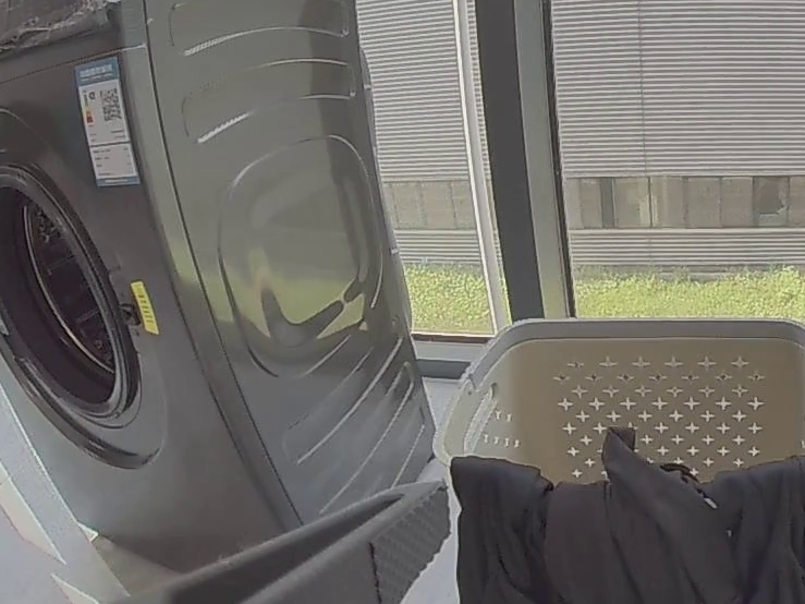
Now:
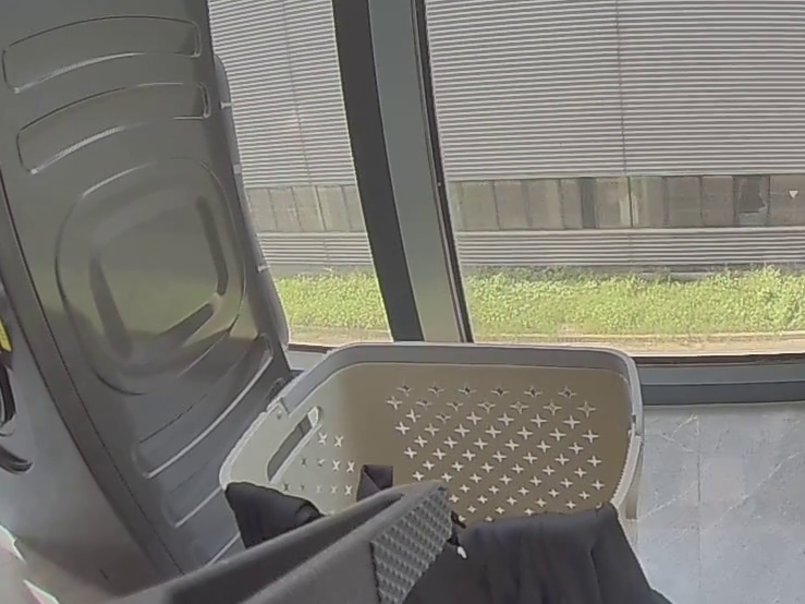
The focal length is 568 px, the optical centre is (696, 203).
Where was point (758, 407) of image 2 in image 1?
out of view
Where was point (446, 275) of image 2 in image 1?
[559, 266]
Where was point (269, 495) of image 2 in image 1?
[501, 466]
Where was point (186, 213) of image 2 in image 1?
[333, 193]
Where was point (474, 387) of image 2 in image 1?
[646, 360]
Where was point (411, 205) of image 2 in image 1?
[537, 192]
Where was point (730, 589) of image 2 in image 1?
out of view
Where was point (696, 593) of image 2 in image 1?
out of view
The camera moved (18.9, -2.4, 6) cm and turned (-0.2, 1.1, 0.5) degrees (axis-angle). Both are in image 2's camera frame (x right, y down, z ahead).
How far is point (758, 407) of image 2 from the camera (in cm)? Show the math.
Match in image 1: out of view, so can't triangulate
Depth ≈ 105.4 cm
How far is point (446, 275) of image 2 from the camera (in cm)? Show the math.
Match in image 1: (559, 266)
Lens distortion: too large to triangulate
Depth ≈ 101.5 cm
